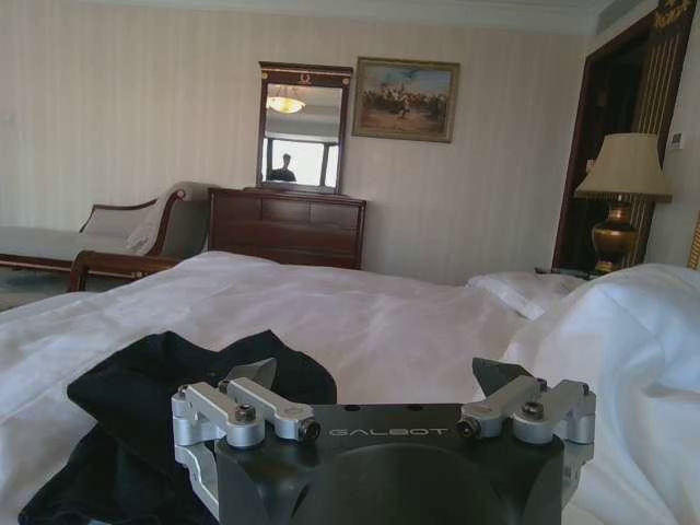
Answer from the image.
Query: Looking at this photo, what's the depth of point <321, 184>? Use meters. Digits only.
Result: 3.46
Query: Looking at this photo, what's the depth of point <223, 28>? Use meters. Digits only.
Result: 3.35
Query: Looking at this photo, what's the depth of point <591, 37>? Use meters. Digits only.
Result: 3.15
